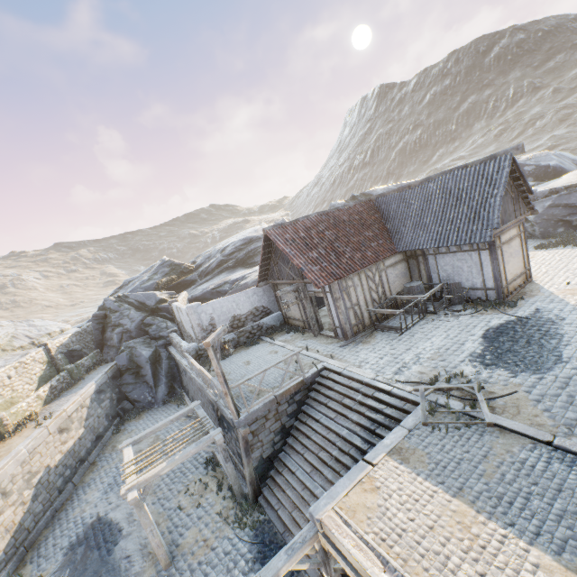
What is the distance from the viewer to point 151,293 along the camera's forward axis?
81.3 ft

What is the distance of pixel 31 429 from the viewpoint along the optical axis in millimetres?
14422

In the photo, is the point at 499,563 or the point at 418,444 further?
the point at 418,444

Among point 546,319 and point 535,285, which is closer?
point 546,319

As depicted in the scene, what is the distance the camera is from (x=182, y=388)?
2061cm

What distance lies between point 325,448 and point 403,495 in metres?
4.02

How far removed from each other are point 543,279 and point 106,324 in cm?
2909

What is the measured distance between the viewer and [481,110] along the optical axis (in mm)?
76375

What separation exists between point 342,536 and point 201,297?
2263 cm

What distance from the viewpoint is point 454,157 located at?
67.2 m

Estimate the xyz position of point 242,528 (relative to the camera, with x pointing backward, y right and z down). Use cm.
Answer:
(-964, -155, 803)

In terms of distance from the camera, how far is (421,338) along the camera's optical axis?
455 inches

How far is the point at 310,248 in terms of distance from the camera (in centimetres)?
1381

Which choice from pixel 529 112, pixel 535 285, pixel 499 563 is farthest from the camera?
pixel 529 112

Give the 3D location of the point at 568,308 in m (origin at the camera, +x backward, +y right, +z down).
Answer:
(-10.45, 10.14, 0.73)

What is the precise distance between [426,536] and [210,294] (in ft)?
74.6

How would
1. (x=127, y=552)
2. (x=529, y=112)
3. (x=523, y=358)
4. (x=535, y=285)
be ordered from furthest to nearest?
(x=529, y=112)
(x=535, y=285)
(x=127, y=552)
(x=523, y=358)

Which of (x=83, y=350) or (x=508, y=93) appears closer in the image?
(x=83, y=350)

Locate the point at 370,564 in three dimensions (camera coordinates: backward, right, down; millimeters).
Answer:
(-4785, 1353, 4583)

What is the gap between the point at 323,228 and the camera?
588 inches

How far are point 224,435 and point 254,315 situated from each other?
7118mm

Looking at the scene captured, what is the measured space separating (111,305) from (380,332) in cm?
2164

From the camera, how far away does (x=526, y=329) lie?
9.98m
